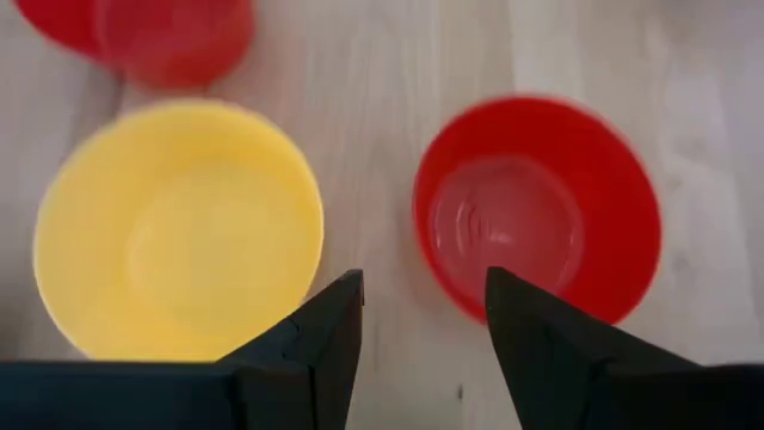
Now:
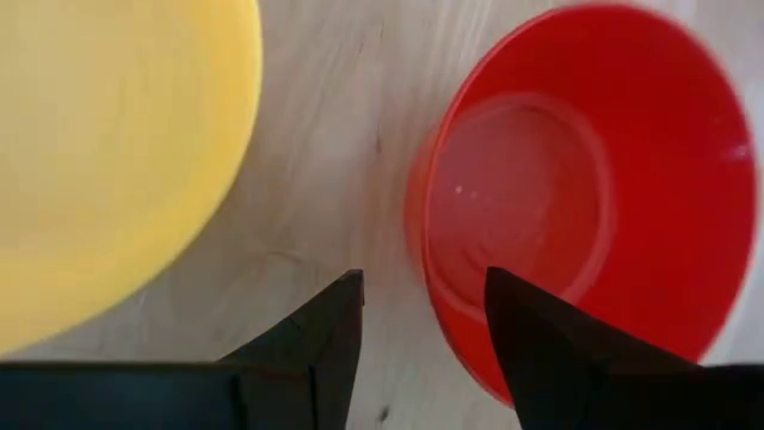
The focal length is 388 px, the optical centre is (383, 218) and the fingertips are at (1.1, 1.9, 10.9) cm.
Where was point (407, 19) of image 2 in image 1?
[393, 144]
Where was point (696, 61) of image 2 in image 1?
[576, 117]
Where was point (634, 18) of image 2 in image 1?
[520, 103]
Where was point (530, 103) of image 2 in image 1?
[490, 161]
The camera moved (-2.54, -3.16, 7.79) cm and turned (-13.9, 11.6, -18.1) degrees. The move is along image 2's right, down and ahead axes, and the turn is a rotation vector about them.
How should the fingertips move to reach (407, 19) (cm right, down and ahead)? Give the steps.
In image 1: (393, 144)
Lens distortion: small
Corrected for the turn = (393, 144) rotated by (13.9, -11.6, 18.1) degrees = (353, 34)
Disparity in x = 353 - 407 = -54 px
Pixels from centre = 353 - 383 = -30 px
Depth = (focal length * move right - pixels from centre * move ahead) / disparity = (388 * (-2.54) - (-30) * 7.79) / (-54) = (-985.52 - (-233.7)) / (-54) = -751.82 / (-54) = 13.9 cm
Right of the camera = (x - centre x) * depth / focal length = (407 - 383) * 13.9 / 388 = 0.9 cm
Down from the camera = (y - centre y) * depth / focal length = (19 - 218) * 13.9 / 388 = -7.1 cm
From the fingertips = (right, down, depth) - fingertips = (0.9, -7.1, 13.9) - (1.1, 1.9, 10.9) = (-0.2, -9.0, 3.0) cm
If I closed now, would that point be between the fingertips? no
